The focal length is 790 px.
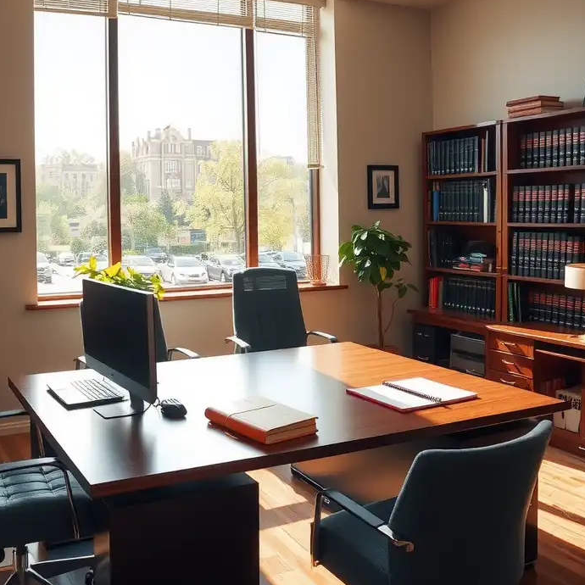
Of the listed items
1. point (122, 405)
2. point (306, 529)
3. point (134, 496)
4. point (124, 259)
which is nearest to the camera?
point (134, 496)

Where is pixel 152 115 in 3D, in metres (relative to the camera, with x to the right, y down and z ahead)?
(-1.01, -1.26, 5.60)

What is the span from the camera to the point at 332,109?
6.09 metres

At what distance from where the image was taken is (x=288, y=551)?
3368mm

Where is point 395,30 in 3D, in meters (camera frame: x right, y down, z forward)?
(0.81, -2.07, 6.32)

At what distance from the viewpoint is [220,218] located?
19.3 ft

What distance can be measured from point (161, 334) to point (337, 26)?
3182mm

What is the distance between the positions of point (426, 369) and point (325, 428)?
3.72ft

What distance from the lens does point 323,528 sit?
2.40 meters

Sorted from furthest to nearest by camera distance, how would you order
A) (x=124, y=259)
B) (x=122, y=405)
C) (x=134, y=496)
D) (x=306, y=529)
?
1. (x=124, y=259)
2. (x=306, y=529)
3. (x=122, y=405)
4. (x=134, y=496)

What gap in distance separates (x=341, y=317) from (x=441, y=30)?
7.95 ft

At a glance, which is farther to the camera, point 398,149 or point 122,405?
point 398,149

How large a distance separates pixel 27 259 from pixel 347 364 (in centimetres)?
242

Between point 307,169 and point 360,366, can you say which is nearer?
point 360,366

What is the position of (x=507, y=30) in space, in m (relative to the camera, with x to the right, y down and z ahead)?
(1.53, -1.88, 5.75)

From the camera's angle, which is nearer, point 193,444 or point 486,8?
point 193,444

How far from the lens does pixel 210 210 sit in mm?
5844

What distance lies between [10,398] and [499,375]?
3.21 m

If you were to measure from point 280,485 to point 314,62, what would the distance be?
347 centimetres

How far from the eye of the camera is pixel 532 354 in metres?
4.94

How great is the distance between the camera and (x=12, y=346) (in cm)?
501

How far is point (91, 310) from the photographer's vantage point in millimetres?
3179

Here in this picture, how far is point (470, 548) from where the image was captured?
2043 mm
